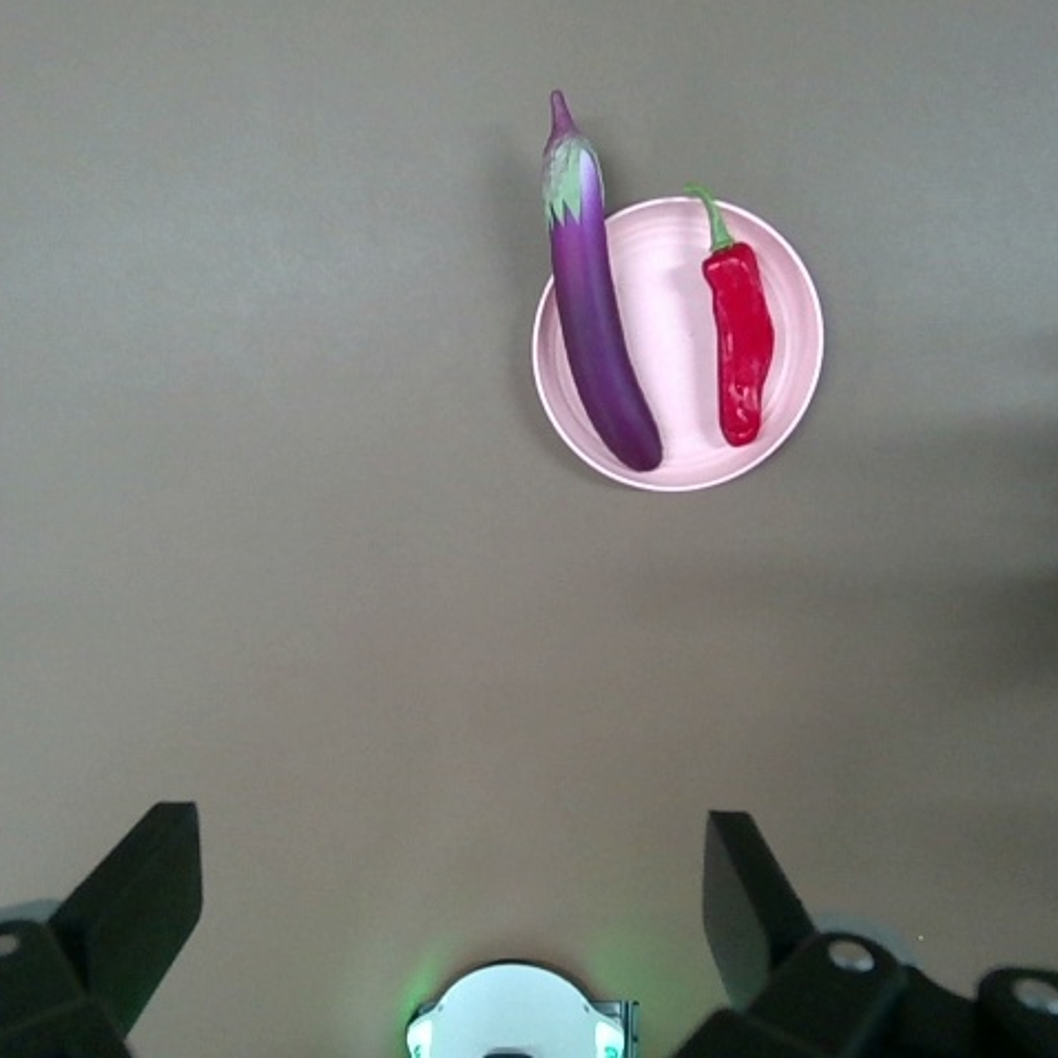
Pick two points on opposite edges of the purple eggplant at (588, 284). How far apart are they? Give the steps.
Physical size ≈ 22.3 cm
Endpoints: (553, 128), (629, 465)
Size in the image = √((629 - 553)² + (465 - 128)²) = 345 px
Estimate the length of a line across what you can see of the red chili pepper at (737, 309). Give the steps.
Physical size ≈ 14.5 cm
Endpoints: (725, 222), (755, 437)
Size in the image = √((755 - 725)² + (437 - 222)²) = 217 px
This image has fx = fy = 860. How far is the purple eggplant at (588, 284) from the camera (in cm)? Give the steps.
Depth = focal length · physical size / size in the image = 860 · 22.3 / 345 = 55.6 cm
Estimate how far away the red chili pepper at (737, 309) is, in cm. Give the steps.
Depth = focal length · physical size / size in the image = 860 · 14.5 / 217 = 57.5 cm
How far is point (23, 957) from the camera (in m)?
0.102
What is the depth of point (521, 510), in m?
0.645
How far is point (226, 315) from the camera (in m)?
0.623
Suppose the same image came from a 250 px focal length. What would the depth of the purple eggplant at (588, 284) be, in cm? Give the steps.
Depth = focal length · physical size / size in the image = 250 · 22.3 / 345 = 16.2 cm
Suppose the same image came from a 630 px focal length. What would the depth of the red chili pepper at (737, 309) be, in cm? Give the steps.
Depth = focal length · physical size / size in the image = 630 · 14.5 / 217 = 42.1 cm
